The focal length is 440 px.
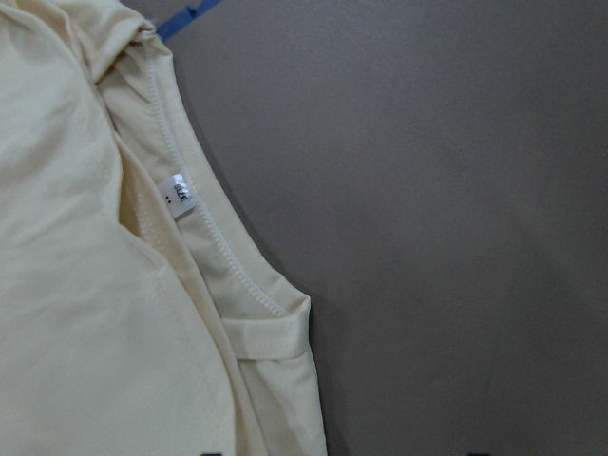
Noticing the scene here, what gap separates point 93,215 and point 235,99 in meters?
0.10

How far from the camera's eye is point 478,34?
0.20m

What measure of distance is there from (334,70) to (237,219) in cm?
8.8

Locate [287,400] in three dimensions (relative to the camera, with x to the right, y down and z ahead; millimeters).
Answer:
(-8, 77, 194)

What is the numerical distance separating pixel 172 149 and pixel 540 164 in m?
0.18

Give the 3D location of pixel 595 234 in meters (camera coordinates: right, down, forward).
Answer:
(0.120, 0.003, 0.182)

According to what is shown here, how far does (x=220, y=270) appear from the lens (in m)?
0.21

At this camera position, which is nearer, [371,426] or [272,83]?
[371,426]

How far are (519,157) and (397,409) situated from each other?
4.81 inches

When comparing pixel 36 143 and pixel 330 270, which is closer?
pixel 330 270

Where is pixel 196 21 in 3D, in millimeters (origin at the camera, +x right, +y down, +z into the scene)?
(-60, -112, 240)

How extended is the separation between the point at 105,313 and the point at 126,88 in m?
0.12

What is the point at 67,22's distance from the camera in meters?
0.25

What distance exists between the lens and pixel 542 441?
6.89 inches

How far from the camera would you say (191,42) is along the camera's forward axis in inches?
9.42

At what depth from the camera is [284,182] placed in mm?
216

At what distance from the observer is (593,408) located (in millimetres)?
173

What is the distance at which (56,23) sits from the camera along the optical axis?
25.1 cm

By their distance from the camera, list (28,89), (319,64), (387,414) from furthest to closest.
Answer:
1. (28,89)
2. (319,64)
3. (387,414)

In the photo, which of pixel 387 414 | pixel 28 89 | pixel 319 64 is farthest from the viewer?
pixel 28 89

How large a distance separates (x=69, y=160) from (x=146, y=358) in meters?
0.11

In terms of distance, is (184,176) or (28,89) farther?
(28,89)

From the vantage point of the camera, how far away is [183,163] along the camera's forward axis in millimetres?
227
